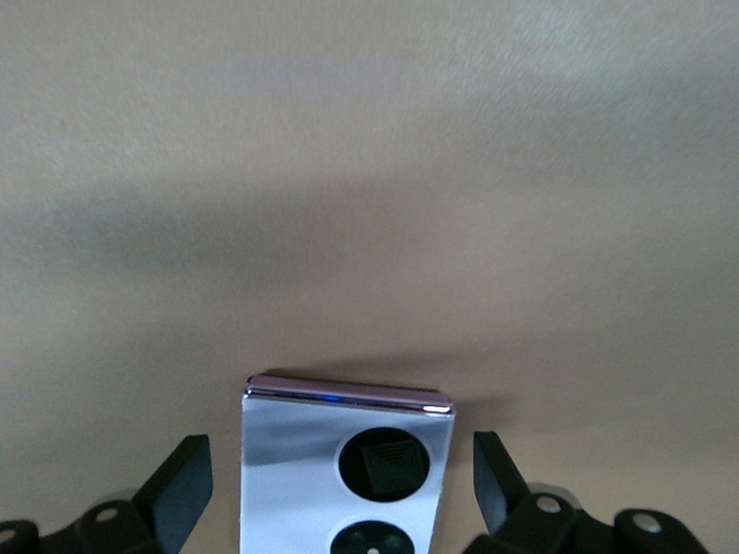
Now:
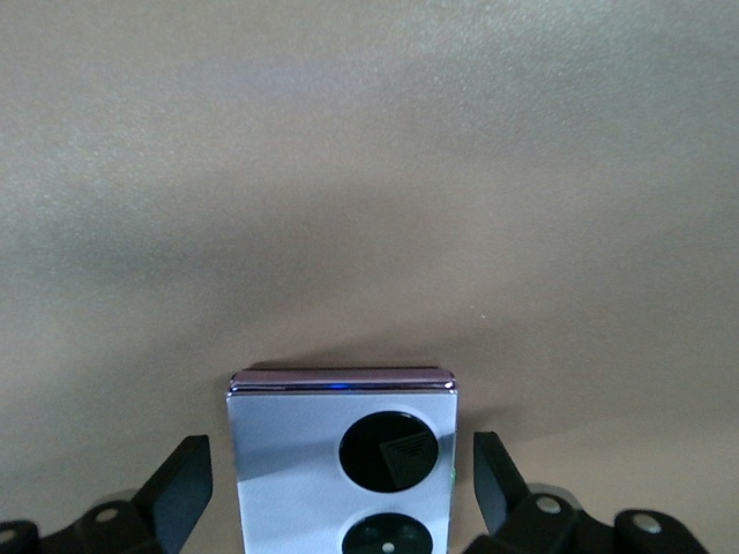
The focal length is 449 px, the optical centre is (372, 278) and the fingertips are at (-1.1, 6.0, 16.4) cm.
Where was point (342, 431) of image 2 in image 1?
[343, 442]
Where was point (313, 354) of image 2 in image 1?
[323, 366]
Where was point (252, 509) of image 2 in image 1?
[252, 507]
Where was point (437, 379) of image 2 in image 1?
[436, 402]
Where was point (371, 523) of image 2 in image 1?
[360, 528]
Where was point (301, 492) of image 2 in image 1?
[299, 494]
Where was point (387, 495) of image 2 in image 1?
[377, 504]
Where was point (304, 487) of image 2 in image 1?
[302, 490]
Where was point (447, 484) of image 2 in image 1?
[434, 499]
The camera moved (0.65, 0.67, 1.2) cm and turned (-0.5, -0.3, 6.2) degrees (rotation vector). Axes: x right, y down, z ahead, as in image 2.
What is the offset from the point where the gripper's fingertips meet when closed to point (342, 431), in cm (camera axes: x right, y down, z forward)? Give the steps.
In image 1: (343, 442)
Lens distortion: small
Corrected for the turn = (343, 442) rotated by (0.5, 0.3, -6.2) degrees = (363, 440)
Shift in x = 363 - 342 = 21 px
Pixels from centre = 363 - 372 = -9 px
Depth = (focal length × move right - pixels from centre × move ahead) / shift = (449 × 0.65 - (-9) × 1.2) / 21 = (291.85 - (-10.8)) / 21 = 302.65 / 21 = 14.4 cm
Right of the camera = (x - centre x) × depth / focal length = (342 - 372) × 14.4 / 449 = -1.0 cm
Down from the camera = (y - centre y) × depth / focal length = (431 - 278) × 14.4 / 449 = 4.9 cm
Offset = (right, down, depth) - fingertips = (-1.0, 4.9, 14.4) - (-1.1, 6.0, 16.4) = (0.1, -1.1, -2.0) cm
Is that point where the fingertips would close? maybe
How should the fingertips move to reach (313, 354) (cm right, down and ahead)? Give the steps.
In image 1: (323, 366)
Lens distortion: small
Corrected for the turn = (323, 366) rotated by (0.5, 0.3, -6.2) degrees = (335, 367)
Shift in x = 335 - 313 = 22 px
Pixels from centre = 335 - 372 = -37 px
Depth = (focal length × move right - pixels from centre × move ahead) / shift = (449 × 0.65 - (-37) × 1.2) / 22 = (291.85 - (-44.4)) / 22 = 336.25 / 22 = 15.3 cm
Right of the camera = (x - centre x) × depth / focal length = (313 - 372) × 15.3 / 449 = -2.0 cm
Down from the camera = (y - centre y) × depth / focal length = (354 - 278) × 15.3 / 449 = 2.6 cm
Offset = (right, down, depth) - fingertips = (-2.0, 2.6, 15.3) - (-1.1, 6.0, 16.4) = (-0.9, -3.4, -1.1) cm
Is that point where the fingertips would close? no
